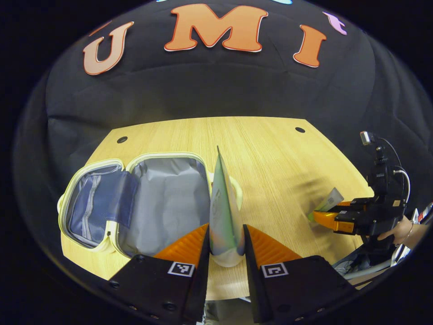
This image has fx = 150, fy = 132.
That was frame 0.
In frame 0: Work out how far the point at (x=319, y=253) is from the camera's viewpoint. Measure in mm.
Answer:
208
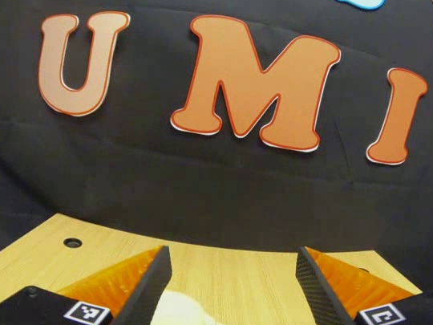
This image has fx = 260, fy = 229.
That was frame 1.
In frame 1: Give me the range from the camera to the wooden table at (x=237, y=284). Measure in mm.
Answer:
622
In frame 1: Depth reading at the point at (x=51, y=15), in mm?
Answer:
537
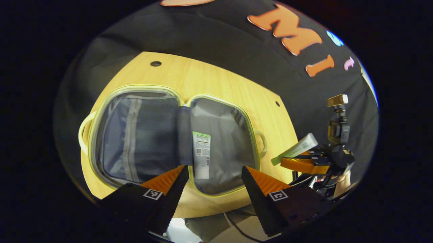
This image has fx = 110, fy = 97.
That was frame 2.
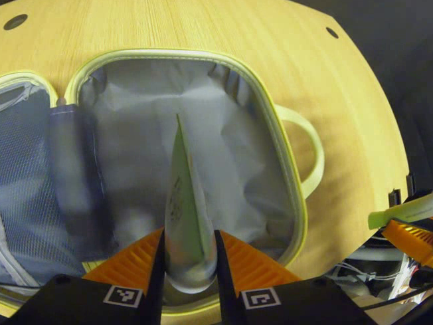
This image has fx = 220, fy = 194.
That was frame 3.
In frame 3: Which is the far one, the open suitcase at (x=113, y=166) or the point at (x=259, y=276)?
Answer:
open suitcase at (x=113, y=166)
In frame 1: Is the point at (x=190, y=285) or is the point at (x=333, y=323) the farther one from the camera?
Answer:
point at (x=190, y=285)
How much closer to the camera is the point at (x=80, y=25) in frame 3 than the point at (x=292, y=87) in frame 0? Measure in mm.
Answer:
298
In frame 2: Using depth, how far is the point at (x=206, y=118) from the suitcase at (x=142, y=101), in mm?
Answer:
227
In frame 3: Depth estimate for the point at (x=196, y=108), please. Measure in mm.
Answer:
275
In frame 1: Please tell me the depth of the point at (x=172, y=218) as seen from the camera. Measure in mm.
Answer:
714
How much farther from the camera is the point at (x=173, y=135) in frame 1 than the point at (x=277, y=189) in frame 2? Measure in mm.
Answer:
563
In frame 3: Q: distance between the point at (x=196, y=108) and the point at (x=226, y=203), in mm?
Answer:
148
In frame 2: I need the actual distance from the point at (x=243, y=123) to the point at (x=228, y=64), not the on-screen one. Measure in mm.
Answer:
390
